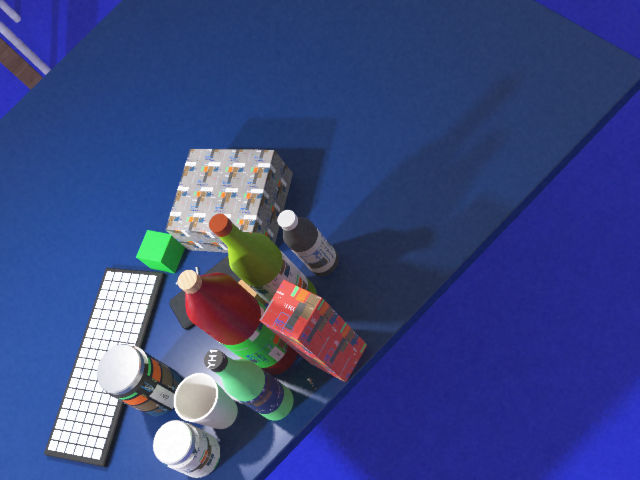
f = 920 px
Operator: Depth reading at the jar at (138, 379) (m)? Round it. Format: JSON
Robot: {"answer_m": 1.5}
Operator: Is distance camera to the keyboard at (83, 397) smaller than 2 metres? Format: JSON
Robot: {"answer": true}
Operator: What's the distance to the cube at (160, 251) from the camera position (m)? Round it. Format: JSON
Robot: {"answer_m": 1.7}
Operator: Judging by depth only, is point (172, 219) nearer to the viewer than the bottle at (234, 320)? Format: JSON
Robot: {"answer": false}
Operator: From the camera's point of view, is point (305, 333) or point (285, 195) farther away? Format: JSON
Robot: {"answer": "point (285, 195)"}
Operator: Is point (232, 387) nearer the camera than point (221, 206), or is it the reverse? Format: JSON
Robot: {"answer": "point (232, 387)"}
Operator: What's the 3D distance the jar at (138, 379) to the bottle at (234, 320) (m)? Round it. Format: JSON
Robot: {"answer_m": 0.2}
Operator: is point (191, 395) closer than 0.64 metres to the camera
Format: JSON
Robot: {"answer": false}
